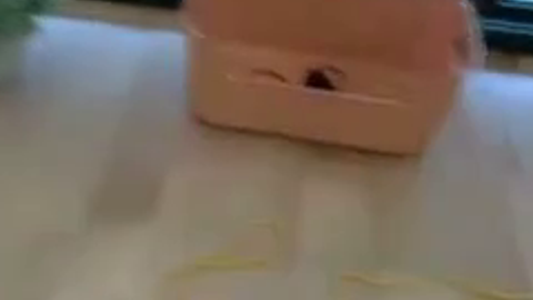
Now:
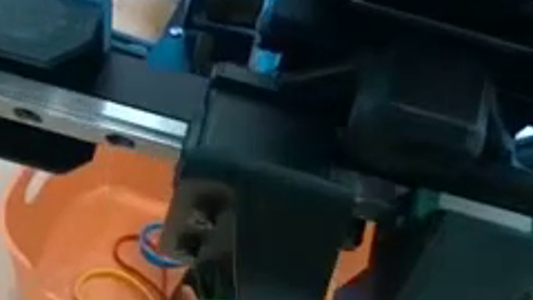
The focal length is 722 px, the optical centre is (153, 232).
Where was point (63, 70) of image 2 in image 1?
moved
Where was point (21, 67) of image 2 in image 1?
moved
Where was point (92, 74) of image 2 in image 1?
moved
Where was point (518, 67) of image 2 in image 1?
moved
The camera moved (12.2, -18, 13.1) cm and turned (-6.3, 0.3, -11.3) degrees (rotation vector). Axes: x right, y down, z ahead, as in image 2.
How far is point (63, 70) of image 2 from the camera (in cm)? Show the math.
Same point in image 1: it moved, so can't triangulate
Depth by eye ~ 13.2 cm
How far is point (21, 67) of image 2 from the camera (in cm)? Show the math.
Same point in image 1: it moved, so can't triangulate
Depth by eye ~ 13.0 cm
